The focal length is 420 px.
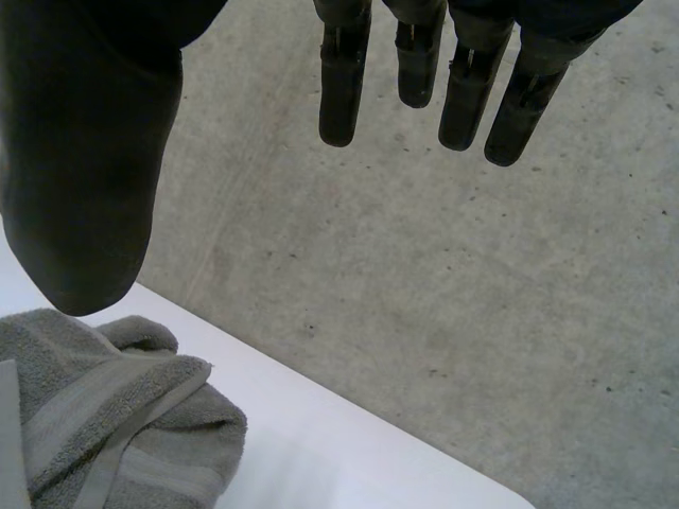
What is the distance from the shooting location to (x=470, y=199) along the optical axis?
0.612 metres

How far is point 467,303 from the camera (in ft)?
2.055

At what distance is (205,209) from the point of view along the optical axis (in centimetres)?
68.3

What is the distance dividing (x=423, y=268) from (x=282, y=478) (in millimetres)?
345

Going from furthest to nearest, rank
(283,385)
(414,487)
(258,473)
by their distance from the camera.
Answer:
(283,385) > (414,487) > (258,473)

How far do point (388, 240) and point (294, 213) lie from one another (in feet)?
0.502

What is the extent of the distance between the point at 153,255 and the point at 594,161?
695mm

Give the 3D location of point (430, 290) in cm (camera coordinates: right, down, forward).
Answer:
(14.3, 5.9, 63.4)

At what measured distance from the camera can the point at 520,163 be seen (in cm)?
59.7

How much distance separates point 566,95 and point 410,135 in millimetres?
219

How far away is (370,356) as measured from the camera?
2.160 feet

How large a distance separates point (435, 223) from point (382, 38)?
283 mm

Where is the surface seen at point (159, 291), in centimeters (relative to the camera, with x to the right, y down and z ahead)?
(-30.0, 6.8, 71.0)

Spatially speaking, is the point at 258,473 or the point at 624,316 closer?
the point at 258,473

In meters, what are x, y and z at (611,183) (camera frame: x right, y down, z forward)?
(0.385, -0.094, 0.578)

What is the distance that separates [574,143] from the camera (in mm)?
581

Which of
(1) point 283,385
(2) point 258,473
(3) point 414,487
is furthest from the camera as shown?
(1) point 283,385

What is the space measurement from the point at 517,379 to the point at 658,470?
0.234 metres

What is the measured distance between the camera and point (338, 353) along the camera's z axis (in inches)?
26.25

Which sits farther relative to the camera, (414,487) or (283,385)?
(283,385)

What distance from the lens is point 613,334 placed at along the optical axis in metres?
0.596

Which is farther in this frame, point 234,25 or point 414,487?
point 234,25

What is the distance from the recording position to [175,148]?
2.239 feet
